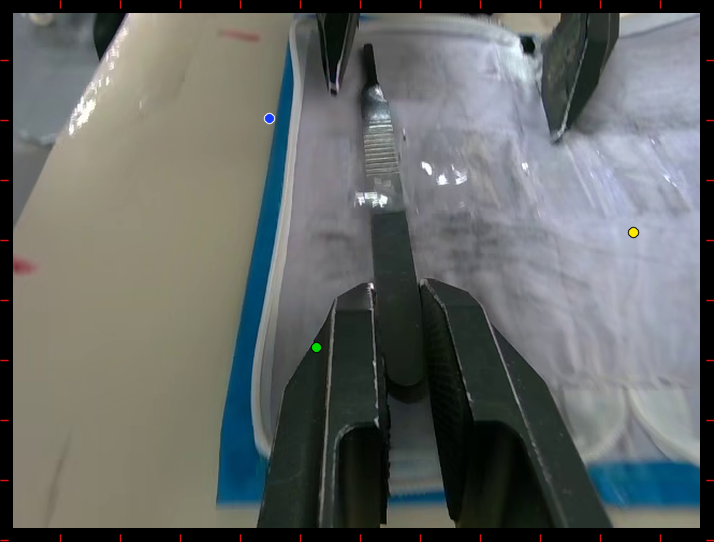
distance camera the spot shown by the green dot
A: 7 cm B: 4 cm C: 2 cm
A
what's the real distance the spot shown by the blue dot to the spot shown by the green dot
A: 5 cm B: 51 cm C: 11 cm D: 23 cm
C
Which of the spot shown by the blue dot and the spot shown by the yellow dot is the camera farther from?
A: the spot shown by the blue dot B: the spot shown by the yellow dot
A
